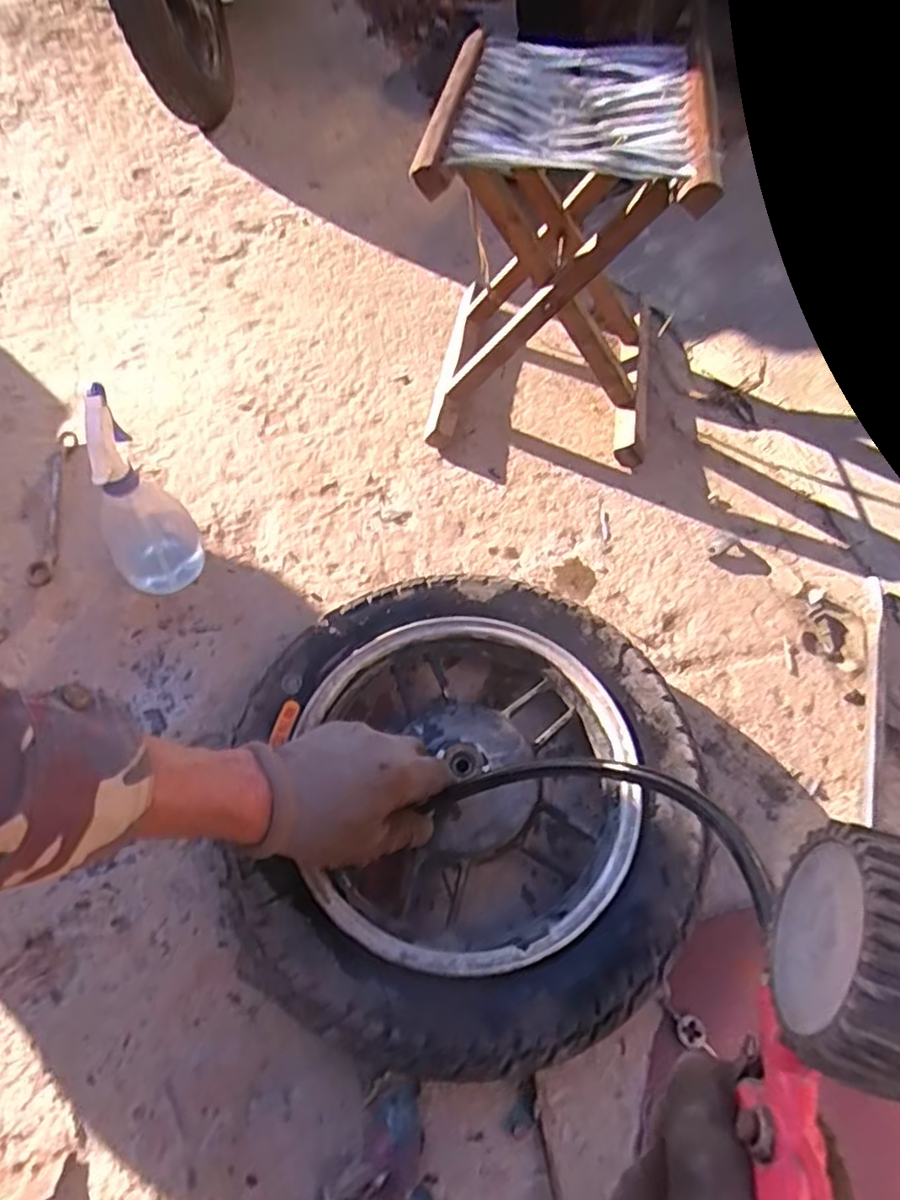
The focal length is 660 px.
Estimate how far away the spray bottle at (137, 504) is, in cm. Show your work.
Opposite edges: (84, 394), (203, 570)
True size parallel to the image plane ~ 19.8 cm
Apparent size = sqrt((203 - 84)**2 + (570 - 394)**2) = 212 px
Distance from the camera = focal length * true size / apparent size = 660 * 19.8 / 212 = 61.6 cm
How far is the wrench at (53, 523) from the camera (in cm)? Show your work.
Opposite edges: (71, 431), (37, 588)
True size parallel to the image plane ~ 17.5 cm
Apparent size = sqrt((71 - 37)**2 + (588 - 431)**2) = 161 px
Distance from the camera = focal length * true size / apparent size = 660 * 17.5 / 161 = 71.7 cm
